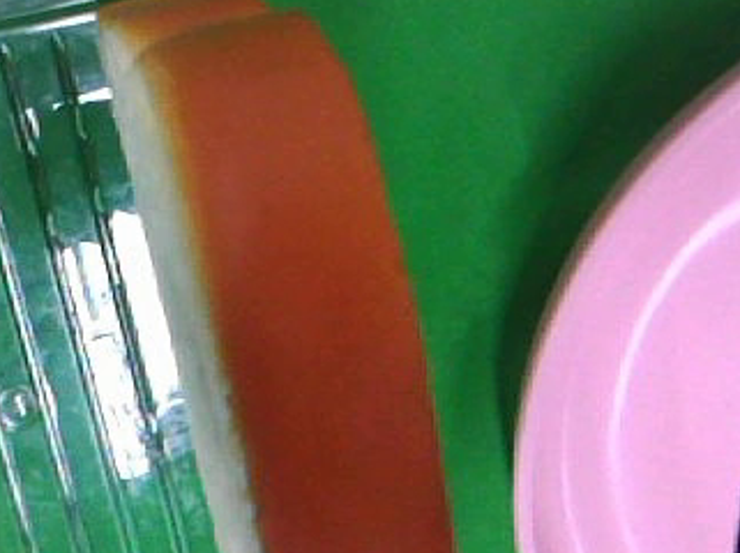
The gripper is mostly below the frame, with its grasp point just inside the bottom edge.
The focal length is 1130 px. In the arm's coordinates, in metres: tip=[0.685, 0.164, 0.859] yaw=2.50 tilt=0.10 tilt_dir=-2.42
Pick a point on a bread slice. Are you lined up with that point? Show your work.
Bread slice: pixel (261, 192)
Spot straight below the gripper: (278, 550)
Offset right in the picture: about -0.003 m
Offset up in the picture: about 0.039 m
Picture right, in the arm's axes = (cos(yaw), sin(yaw)) = (cos(2.50), sin(2.50)) = (-0.801, 0.598)
Picture up, in the arm's axes = (-sin(yaw), cos(yaw)) = (-0.598, -0.801)
Move = offset right * picture right + offset up * picture up = -0.003 * (-0.801, 0.598) + 0.039 * (-0.598, -0.801) = (-0.021, -0.033) m
Goal = tip + move = (0.685, 0.164) + (-0.021, -0.033) = (0.664, 0.131) m
Length of the move = sqrt((-0.021)^2 + (-0.033)^2) = 0.039 m
Lined up (within 0.02 m)? 0.039 >= 0.02, so no
